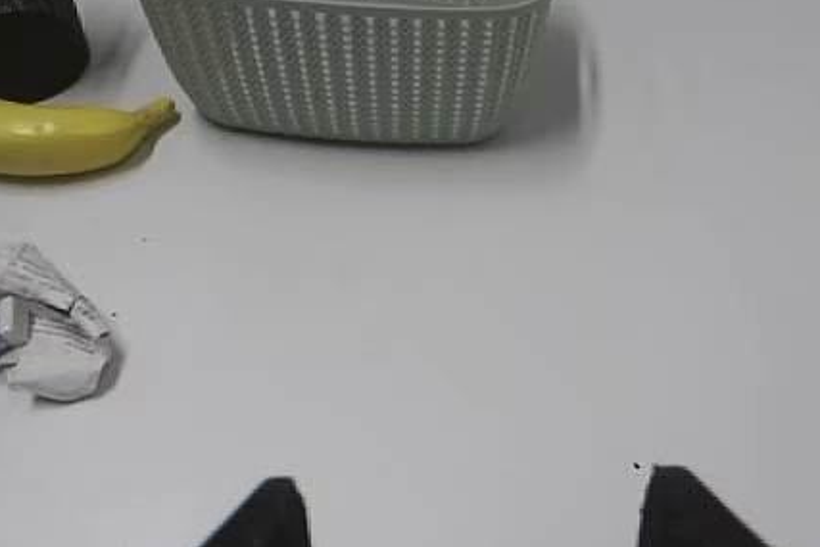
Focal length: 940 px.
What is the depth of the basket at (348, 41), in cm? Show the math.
Actual size ~ 18.2 cm
Edges: (154, 35), (538, 35)
Size in the image = 538 - 154 = 384 px
Depth = focal length * actual size / size in the image = 940 * 18.2 / 384 = 44.6 cm
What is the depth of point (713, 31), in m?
0.57
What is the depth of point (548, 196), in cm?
47.7
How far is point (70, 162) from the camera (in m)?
0.46
